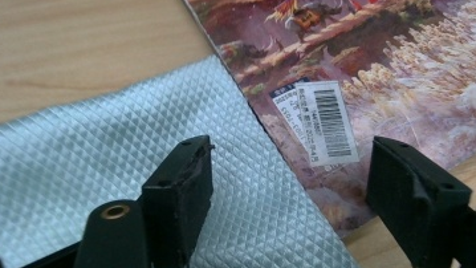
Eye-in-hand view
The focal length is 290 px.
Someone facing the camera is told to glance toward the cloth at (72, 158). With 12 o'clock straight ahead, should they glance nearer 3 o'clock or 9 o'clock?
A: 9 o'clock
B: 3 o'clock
B

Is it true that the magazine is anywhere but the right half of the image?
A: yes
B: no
B

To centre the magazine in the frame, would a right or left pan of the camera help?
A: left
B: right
B

